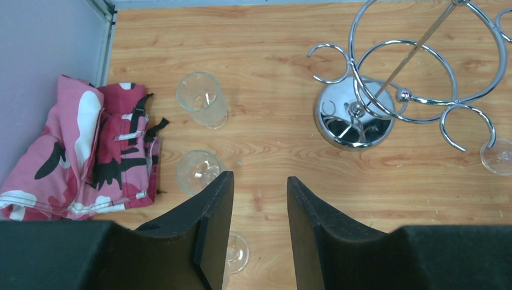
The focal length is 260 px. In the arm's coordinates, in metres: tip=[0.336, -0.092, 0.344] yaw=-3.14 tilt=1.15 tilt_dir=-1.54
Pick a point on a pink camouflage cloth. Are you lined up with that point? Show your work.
Pink camouflage cloth: pixel (90, 150)
Where the gripper would land, going straight down: (271, 208)
Offset right in the image ~ -0.304 m
Offset up in the image ~ 0.084 m
Image right, in the arm's axes = (cos(yaw), sin(yaw)) = (cos(-3.14), sin(-3.14)) = (-1.000, -0.002)
Image up, in the arm's axes = (-sin(yaw), cos(yaw)) = (0.002, -1.000)
Move = offset right * image right + offset up * image up = -0.304 * (-1.000, -0.002) + 0.084 * (0.002, -1.000) = (0.304, -0.083) m
Goal = tip + move = (0.336, -0.092) + (0.304, -0.083) = (0.640, -0.175) m
Distance to move = sqrt(0.304**2 + (-0.083)**2) = 0.315 m
Lined up (within 0.02 m)? 0.315 >= 0.02, so no
